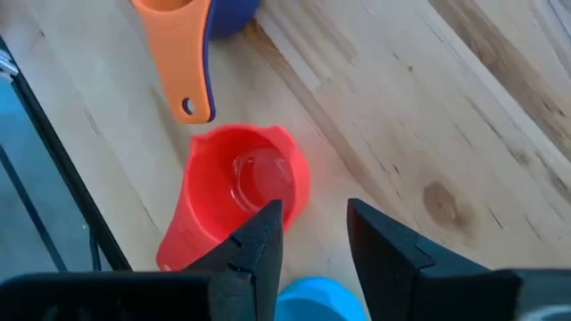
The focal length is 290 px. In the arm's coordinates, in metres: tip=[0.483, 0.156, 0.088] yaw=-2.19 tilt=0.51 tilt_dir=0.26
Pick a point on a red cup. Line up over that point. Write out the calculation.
Red cup: pixel (246, 170)
Spot straight below the gripper: (360, 184)
Gap right in the image ≈ -0.078 m
Gap up in the image ≈ 0.007 m
Image right, in the arm's axes = (cos(yaw), sin(yaw)) = (cos(-2.19), sin(-2.19)) = (-0.580, -0.814)
Image up, in the arm's axes = (-sin(yaw), cos(yaw)) = (0.814, -0.580)
Move = gap right × image right + gap up × image up = -0.078 × (-0.580, -0.814) + 0.007 × (0.814, -0.580) = (0.051, 0.059) m
Target = tip + move = (0.483, 0.156) + (0.051, 0.059) = (0.534, 0.215) m
Distance to move = √(0.051² + 0.059²) = 0.078 m
Lined up before moving (within 0.02 m)? 0.078 ≥ 0.02, so no
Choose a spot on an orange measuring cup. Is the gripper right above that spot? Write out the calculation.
Orange measuring cup: pixel (183, 22)
Spot straight below the gripper: (360, 184)
Gap right in the image ≈ -0.090 m
Gap up in the image ≈ 0.095 m
Image right, in the arm's axes = (cos(yaw), sin(yaw)) = (cos(-2.19), sin(-2.19)) = (-0.580, -0.814)
Image up, in the arm's axes = (-sin(yaw), cos(yaw)) = (0.814, -0.580)
Move = gap right × image right + gap up × image up = -0.090 × (-0.580, -0.814) + 0.095 × (0.814, -0.580) = (0.130, 0.018) m
Target = tip + move = (0.483, 0.156) + (0.130, 0.018) = (0.613, 0.174) m
Distance to move = √(0.130² + 0.018²) = 0.131 m
Lined up (within 0.02 m)? 0.131 ≥ 0.02, so no
